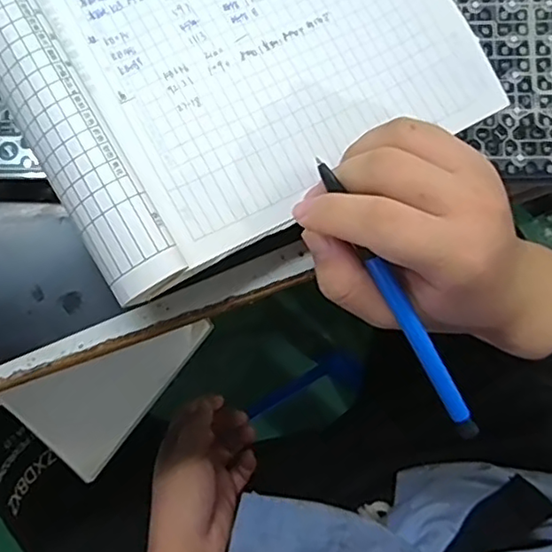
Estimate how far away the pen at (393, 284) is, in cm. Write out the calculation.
Opposite edges: (318, 160), (473, 436)
Real size across the view ≈ 13.9 cm
Size in pixels = sqrt((473 - 318)^2 + (436 - 160)^2) = 317 px
Focal length ≈ 600 px
Depth = focal length * real size / size in pixels = 600 * 13.9 / 317 = 26.3 cm
